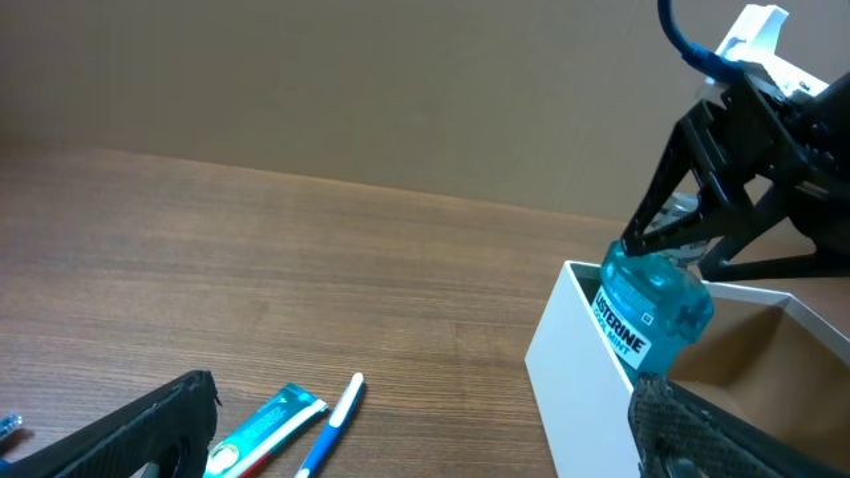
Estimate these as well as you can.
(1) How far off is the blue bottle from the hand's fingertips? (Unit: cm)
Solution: That's about 20.4 centimeters.
